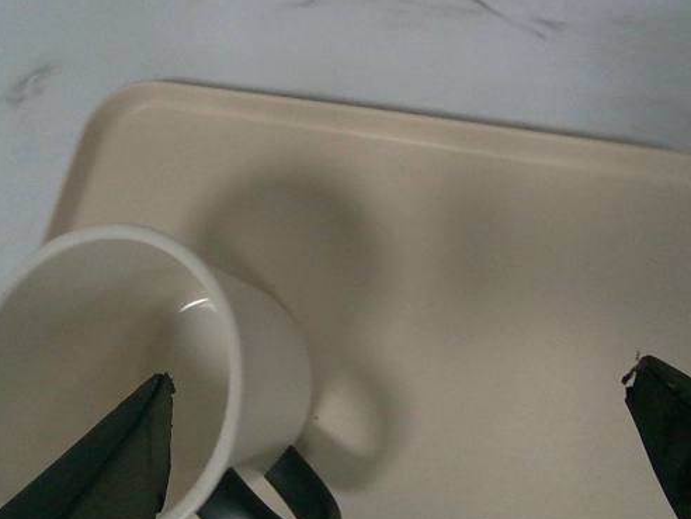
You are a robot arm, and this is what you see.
**Question:** What's the camera's distance to point 583,477? No need to be exact. Spell it out.
**Answer:** twenty-one centimetres

**Question:** What's the length of the vector from point 323,462 to point 583,477? No need to be exact. Spell it out.
**Answer:** ten centimetres

**Question:** What is the distance between the camera and point 621,38? No need to be exact. Spell it out.
**Answer:** twenty-four centimetres

**Question:** Estimate the distance that separates point 475,388 and point 216,277. No need to be exact. Spell it out.
**Answer:** eleven centimetres

